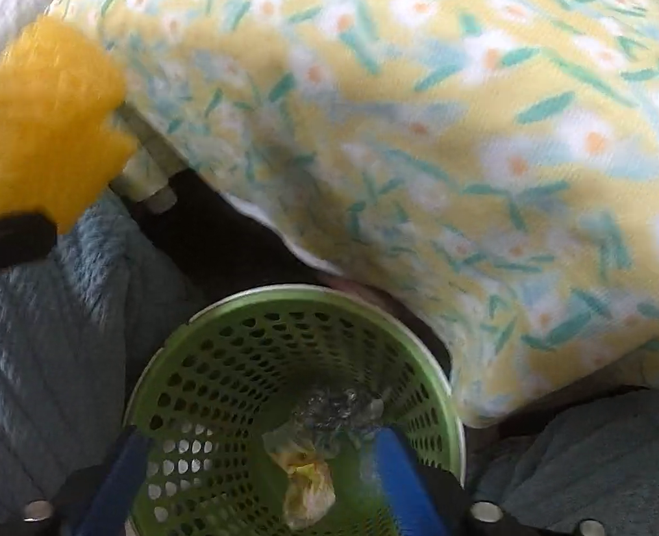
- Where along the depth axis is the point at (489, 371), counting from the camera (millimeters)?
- 189 millimeters
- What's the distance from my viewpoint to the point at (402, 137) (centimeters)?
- 13.2 centimeters
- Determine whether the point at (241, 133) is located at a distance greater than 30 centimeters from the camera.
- no
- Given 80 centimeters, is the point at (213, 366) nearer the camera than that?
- yes
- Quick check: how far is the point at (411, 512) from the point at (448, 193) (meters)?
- 0.103 meters
